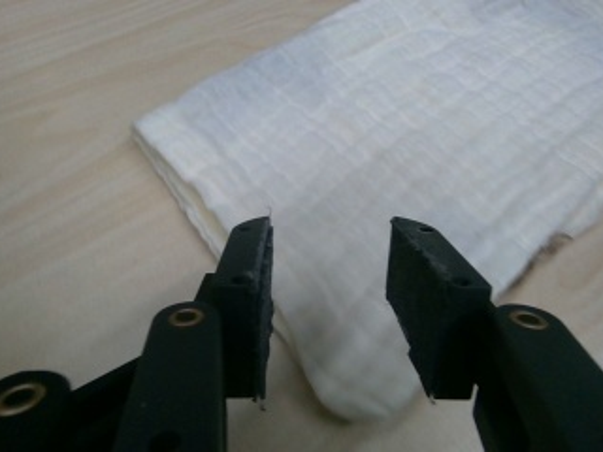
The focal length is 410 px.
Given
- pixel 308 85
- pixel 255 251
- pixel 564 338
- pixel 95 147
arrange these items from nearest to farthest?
1. pixel 564 338
2. pixel 255 251
3. pixel 95 147
4. pixel 308 85

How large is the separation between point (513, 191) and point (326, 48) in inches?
4.50

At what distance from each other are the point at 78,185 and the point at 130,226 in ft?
0.101

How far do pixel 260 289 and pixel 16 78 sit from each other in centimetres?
18.7

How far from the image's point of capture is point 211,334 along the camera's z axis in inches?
2.52

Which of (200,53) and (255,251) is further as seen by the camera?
(200,53)

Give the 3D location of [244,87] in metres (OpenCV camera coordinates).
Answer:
(-0.027, -0.066, 0.194)

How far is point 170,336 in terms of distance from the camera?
64 mm

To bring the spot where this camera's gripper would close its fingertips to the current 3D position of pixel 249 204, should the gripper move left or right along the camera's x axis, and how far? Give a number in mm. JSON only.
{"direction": "left", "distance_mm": 29}

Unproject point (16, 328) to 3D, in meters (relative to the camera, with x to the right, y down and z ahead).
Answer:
(-0.096, 0.035, 0.136)

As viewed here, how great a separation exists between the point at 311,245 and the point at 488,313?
90mm

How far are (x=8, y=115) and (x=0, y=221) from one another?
0.055 m

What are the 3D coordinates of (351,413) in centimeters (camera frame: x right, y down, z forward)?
(1.6, 5.9, 12.8)

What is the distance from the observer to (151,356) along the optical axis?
0.193 feet

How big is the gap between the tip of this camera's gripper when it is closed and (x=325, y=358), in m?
0.043

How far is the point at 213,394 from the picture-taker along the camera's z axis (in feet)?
0.171

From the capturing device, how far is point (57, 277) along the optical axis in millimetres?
145

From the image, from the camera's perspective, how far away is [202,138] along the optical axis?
7.00 inches

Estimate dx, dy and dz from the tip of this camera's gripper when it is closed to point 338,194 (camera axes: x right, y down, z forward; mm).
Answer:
(7, -20, 54)

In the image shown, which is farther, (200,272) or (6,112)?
(6,112)

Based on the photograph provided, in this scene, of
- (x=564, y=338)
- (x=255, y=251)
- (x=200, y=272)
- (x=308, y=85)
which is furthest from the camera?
(x=308, y=85)

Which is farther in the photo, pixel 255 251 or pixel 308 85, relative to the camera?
pixel 308 85

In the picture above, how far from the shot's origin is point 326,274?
0.494 feet

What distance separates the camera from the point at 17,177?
16.4cm

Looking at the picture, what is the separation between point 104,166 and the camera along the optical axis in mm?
168

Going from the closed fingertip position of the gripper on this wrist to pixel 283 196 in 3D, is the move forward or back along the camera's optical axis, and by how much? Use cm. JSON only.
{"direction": "forward", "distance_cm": 5.2}

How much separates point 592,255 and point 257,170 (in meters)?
0.137
